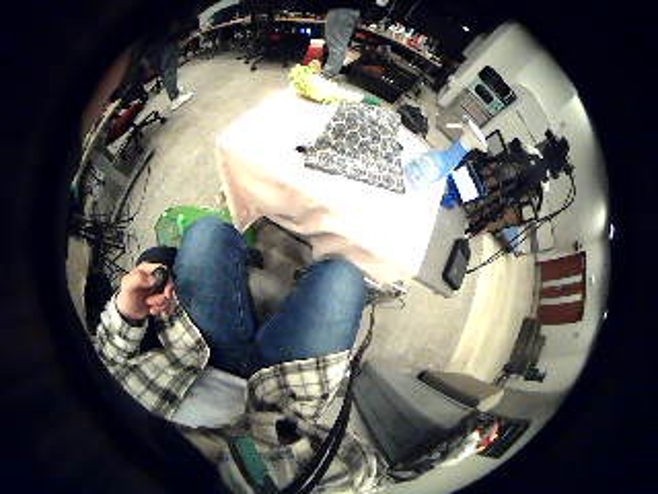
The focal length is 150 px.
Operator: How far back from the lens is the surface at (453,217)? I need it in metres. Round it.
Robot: 0.36 m
